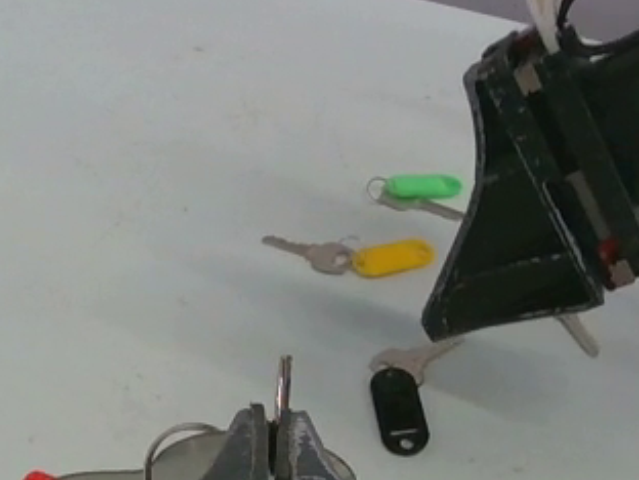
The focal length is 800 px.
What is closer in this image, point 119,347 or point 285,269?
point 119,347

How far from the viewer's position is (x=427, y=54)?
647 mm

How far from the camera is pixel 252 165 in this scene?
0.521 meters

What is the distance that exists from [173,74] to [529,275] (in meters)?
0.364

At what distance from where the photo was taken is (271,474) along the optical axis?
0.110 meters

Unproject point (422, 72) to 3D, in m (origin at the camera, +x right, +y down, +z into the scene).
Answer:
(0.077, -0.124, 0.624)

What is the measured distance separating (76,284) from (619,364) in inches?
11.30

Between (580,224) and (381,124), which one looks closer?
(580,224)

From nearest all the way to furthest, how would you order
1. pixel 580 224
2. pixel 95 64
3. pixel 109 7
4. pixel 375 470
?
pixel 580 224 < pixel 375 470 < pixel 95 64 < pixel 109 7

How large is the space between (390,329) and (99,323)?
0.494ft

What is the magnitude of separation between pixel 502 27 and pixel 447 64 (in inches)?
3.34

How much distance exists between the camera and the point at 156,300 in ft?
1.387

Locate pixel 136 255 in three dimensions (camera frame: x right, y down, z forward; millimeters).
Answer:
(-104, 9, 450)

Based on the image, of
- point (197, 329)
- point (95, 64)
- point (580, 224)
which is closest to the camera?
point (580, 224)

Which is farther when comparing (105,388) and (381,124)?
(381,124)

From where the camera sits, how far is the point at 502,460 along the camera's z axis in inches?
14.04

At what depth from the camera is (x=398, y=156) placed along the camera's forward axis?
0.537 meters

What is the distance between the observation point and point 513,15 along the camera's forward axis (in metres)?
0.760

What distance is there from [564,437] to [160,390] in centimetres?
19.1

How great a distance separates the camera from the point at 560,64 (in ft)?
0.913

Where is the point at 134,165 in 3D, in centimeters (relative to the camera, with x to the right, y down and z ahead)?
(-11.9, -4.7, 51.5)

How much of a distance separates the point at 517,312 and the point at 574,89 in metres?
0.100

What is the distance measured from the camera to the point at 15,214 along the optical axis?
472 mm
